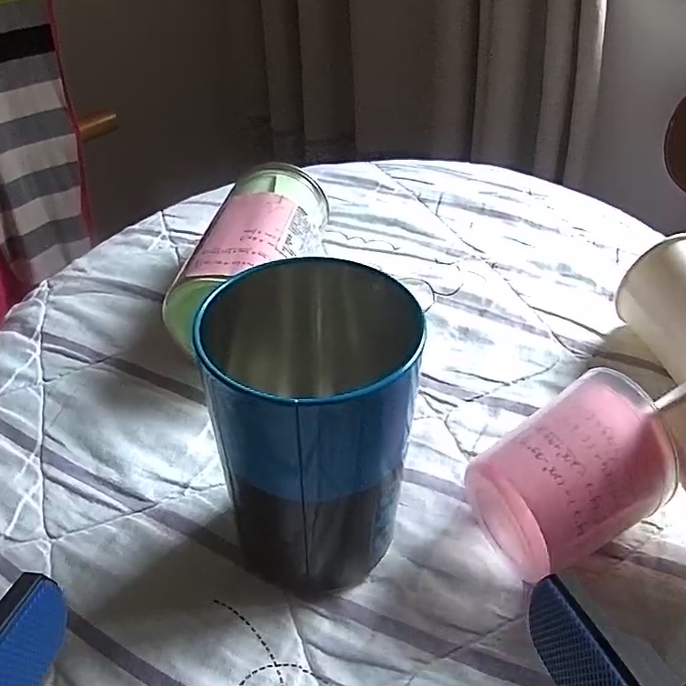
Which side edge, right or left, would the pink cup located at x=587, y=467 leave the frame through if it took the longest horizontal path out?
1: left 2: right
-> 1
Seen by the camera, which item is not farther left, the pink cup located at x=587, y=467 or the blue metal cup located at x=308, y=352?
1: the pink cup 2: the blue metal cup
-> 1
